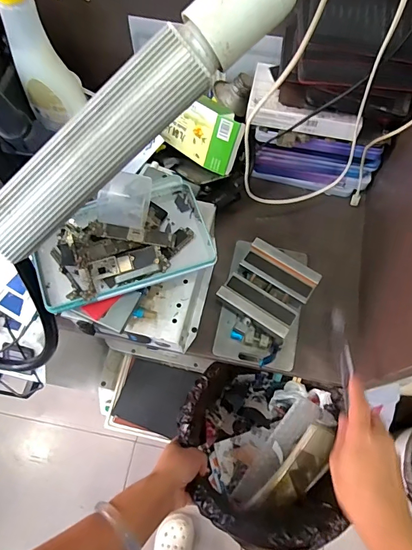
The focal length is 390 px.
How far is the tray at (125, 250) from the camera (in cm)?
41.6
